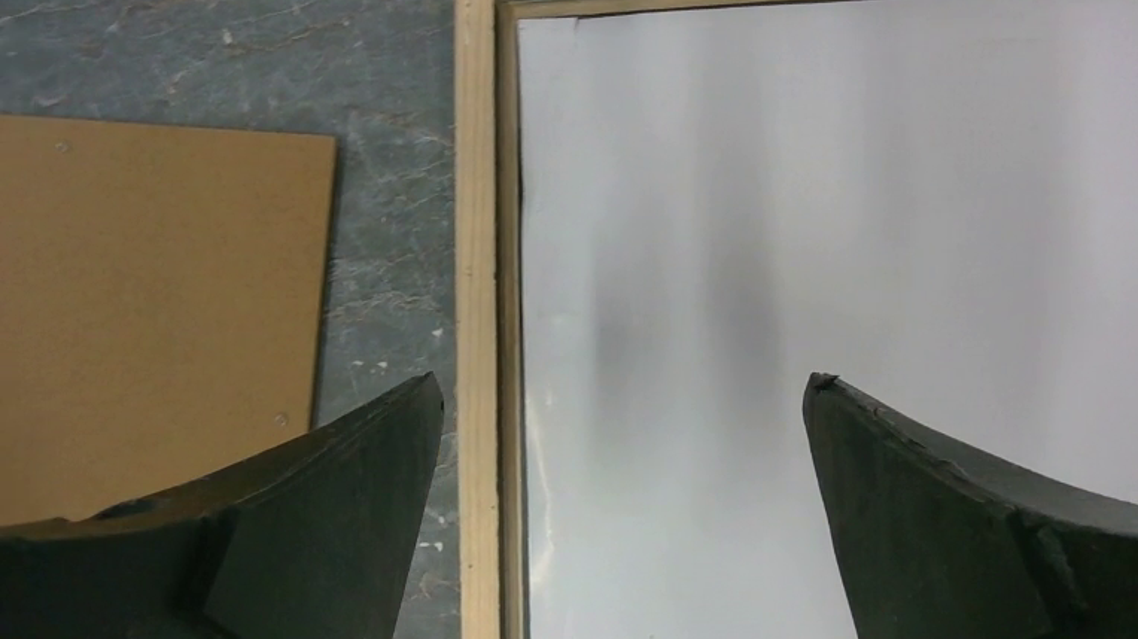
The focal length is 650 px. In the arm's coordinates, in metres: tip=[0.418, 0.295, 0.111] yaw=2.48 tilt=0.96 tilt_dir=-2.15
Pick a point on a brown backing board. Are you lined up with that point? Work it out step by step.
Brown backing board: at (164, 221)
Going straight down, the gripper lands at: (654, 378)
Error right in the image ≈ -0.204 m
Error up in the image ≈ 0.065 m
Image right, in the arm's axes = (cos(yaw), sin(yaw)) = (cos(2.48), sin(2.48)) = (-0.789, 0.614)
Image up, in the arm's axes = (-sin(yaw), cos(yaw)) = (-0.614, -0.789)
Move = error right · image right + error up · image up = -0.204 · (-0.789, 0.614) + 0.065 · (-0.614, -0.789) = (0.121, -0.177) m
New position = tip + move = (0.418, 0.295) + (0.121, -0.177) = (0.539, 0.118) m
Length of the move = √(0.121² + (-0.177)²) = 0.214 m
Lined up (within 0.02 m)? 0.214 ≥ 0.02, so no
